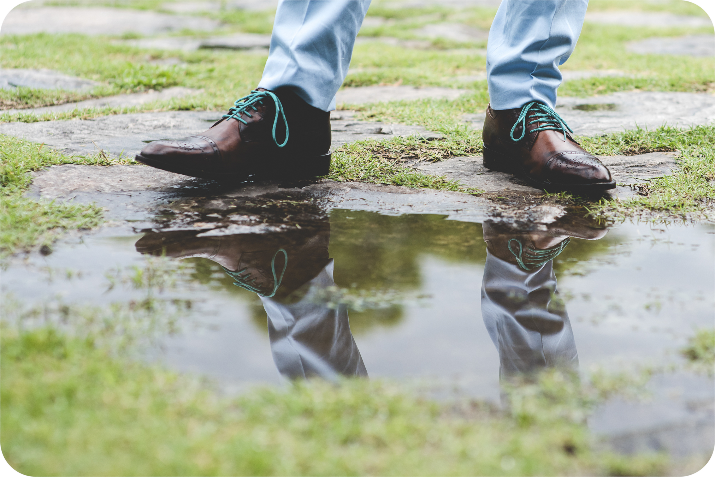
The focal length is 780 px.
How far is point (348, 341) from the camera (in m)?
0.766
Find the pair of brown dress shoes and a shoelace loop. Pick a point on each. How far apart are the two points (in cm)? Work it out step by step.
Pair of brown dress shoes: at (308, 138), depth ≈ 114.7 cm
Shoelace loop: at (252, 105), depth ≈ 113.5 cm
Gap across the image ≈ 9.4 cm
Depth gap = 114.7 − 113.5 = 1.2 cm
Distance = √(gap across the image² + depth gap²) = √(9.4² + 1.2²) = 9.5 cm
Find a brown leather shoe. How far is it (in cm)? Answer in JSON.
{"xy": [252, 142], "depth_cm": 112.0}
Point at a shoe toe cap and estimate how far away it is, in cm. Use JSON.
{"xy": [176, 148], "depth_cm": 105.2}
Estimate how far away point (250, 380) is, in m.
0.715
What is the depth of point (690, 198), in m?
1.086
